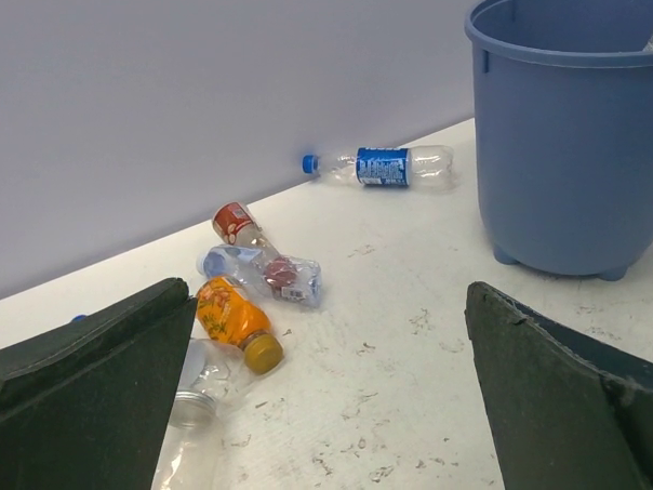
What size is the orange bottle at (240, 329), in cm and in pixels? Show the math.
Real span ≈ 12.2 cm
Edges: (202, 285), (274, 367)
Span in pixels = √((274 − 202)² + (367 − 285)²) = 109 px
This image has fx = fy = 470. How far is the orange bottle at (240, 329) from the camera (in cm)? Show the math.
Distance = focal length × real span ÷ span in pixels = 470 × 12.2 ÷ 109 = 52.6 cm
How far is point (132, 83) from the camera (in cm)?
59.7
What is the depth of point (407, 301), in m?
0.55
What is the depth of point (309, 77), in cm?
69.7
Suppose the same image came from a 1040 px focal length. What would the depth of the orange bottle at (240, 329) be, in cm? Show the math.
Distance = focal length × real span ÷ span in pixels = 1040 × 12.2 ÷ 109 = 116.4 cm
